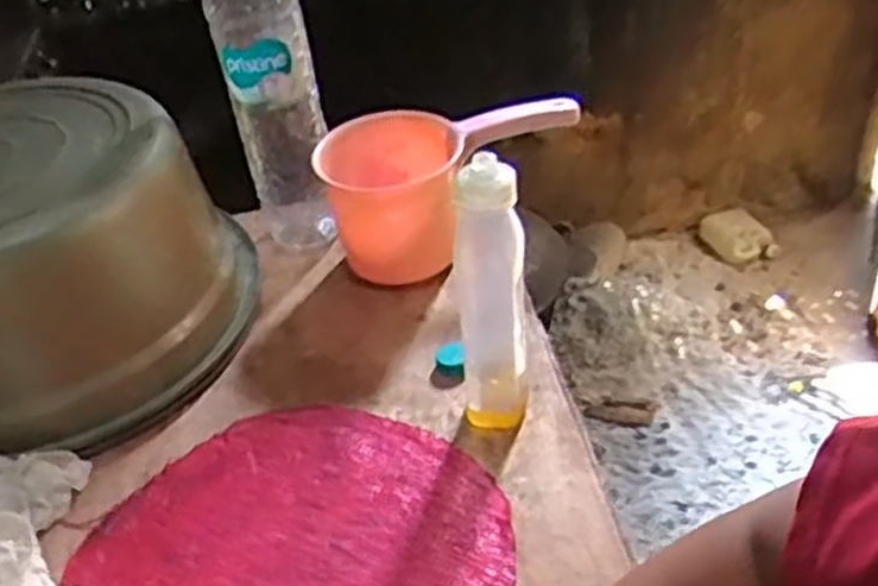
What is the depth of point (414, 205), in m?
0.862
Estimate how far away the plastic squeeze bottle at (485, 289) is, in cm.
67.9
